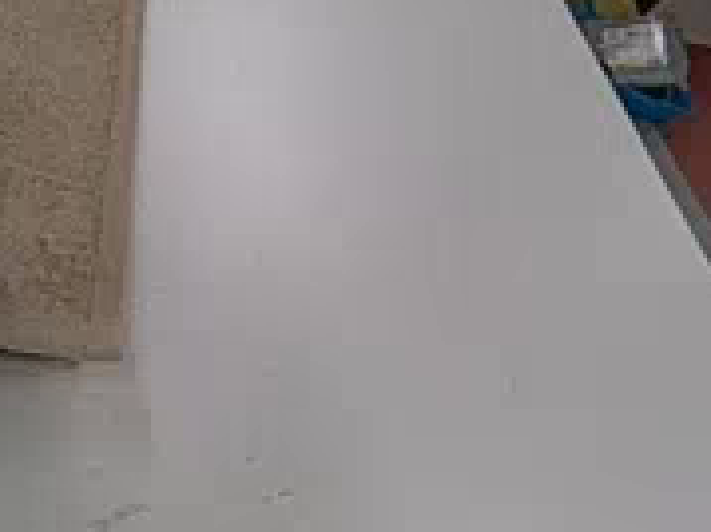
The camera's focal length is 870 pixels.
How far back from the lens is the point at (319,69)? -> 367 millimetres
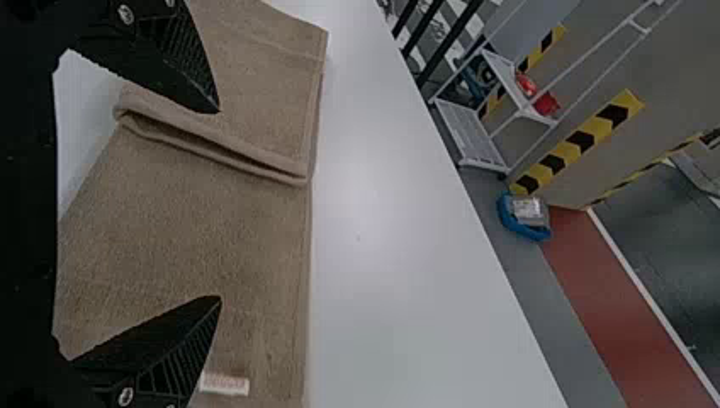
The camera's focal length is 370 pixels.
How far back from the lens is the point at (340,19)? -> 639 millimetres
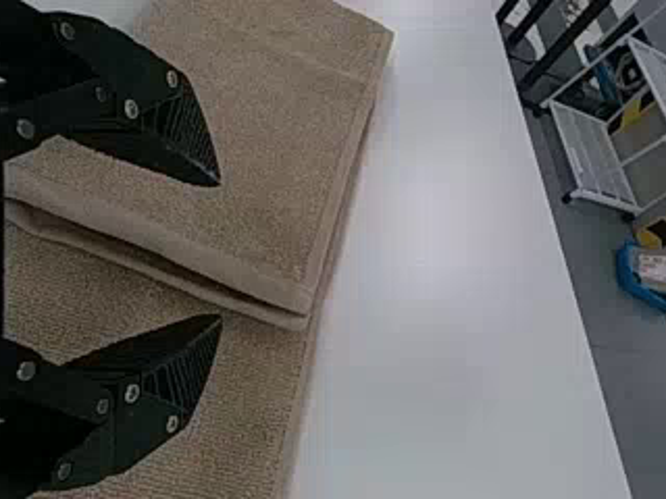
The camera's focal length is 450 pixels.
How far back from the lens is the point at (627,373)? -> 1498 millimetres
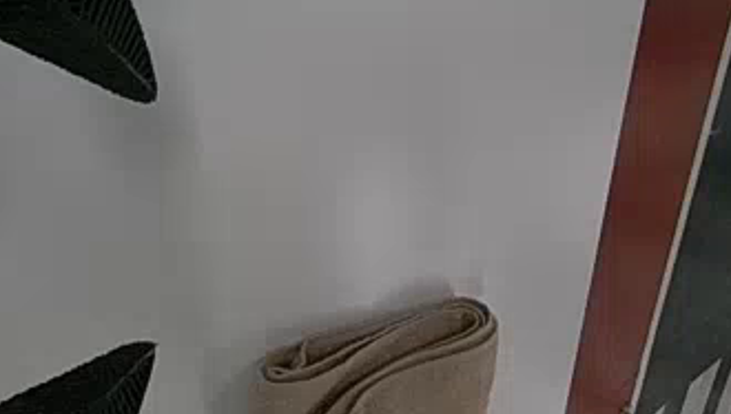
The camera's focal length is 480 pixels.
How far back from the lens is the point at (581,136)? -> 456 millimetres
